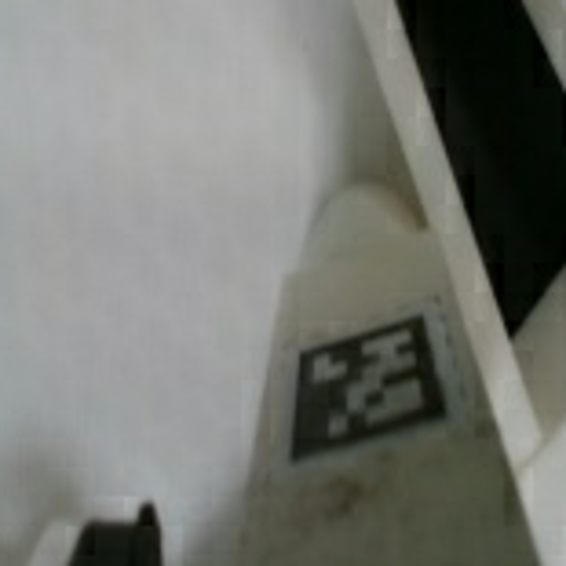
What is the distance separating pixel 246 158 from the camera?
0.437 feet

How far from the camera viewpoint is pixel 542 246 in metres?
0.129

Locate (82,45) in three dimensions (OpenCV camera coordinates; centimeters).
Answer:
(-4.5, -3.0, 13.3)

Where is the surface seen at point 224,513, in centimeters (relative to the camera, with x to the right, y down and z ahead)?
(-1.5, 3.3, 15.1)

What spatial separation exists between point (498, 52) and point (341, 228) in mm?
41

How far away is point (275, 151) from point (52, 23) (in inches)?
2.03

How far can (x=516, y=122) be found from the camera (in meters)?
0.124

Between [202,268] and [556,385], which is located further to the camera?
[202,268]

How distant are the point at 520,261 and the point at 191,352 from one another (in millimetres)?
79

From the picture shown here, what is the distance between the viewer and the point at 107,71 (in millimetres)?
133

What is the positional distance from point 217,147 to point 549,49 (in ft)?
0.242

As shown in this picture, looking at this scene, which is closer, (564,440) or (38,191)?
(564,440)

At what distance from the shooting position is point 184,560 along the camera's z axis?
15.4 cm

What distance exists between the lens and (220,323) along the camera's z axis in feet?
0.463

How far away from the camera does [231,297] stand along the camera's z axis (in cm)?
14.0

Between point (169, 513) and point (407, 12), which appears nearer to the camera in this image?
point (407, 12)

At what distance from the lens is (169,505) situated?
0.499 feet

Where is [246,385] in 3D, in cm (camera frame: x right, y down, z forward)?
(-0.9, 1.4, 14.3)

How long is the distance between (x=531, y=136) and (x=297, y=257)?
0.181 ft

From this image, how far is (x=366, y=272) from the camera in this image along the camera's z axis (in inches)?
4.04

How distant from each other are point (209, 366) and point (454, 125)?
0.067 metres
